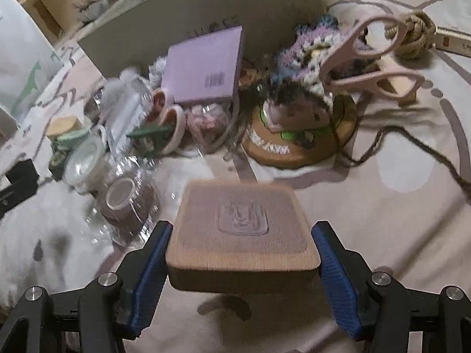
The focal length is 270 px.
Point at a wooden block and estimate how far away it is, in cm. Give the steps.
Position in the image: (240, 237)
Edge pixels: (172, 233), (313, 243)
Apparent size = sqrt((313 - 172)^2 + (243 - 233)^2) = 141 px
Physical size: about 5.7 cm
Depth = focal length * physical size / apparent size = 270 * 5.7 / 141 = 10.9 cm
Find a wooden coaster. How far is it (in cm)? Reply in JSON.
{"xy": [293, 150], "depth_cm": 18.9}
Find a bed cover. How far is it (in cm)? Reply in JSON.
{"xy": [414, 241], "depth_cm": 11.8}
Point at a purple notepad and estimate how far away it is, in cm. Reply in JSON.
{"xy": [203, 66], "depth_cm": 23.1}
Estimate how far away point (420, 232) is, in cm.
12.0
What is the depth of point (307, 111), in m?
0.188
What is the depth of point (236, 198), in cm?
13.2
